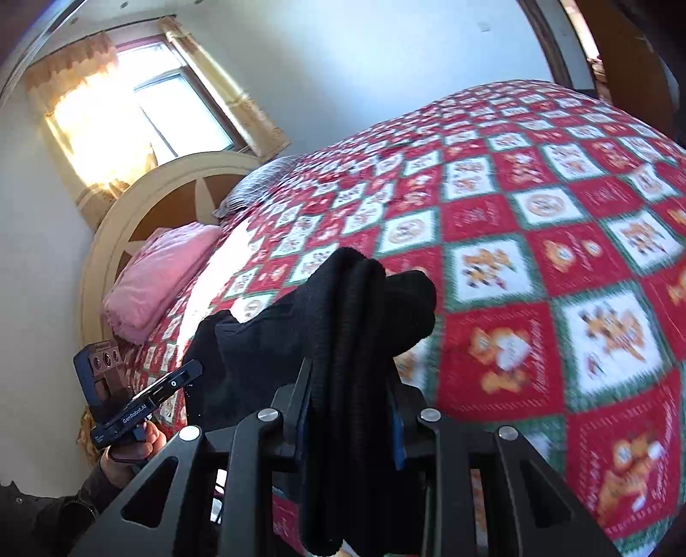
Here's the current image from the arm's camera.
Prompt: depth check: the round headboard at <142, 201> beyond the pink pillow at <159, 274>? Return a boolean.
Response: true

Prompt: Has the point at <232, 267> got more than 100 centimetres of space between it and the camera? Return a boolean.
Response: false

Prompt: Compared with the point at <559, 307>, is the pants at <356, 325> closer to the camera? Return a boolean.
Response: true

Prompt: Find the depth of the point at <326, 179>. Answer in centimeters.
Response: about 73.0 centimetres

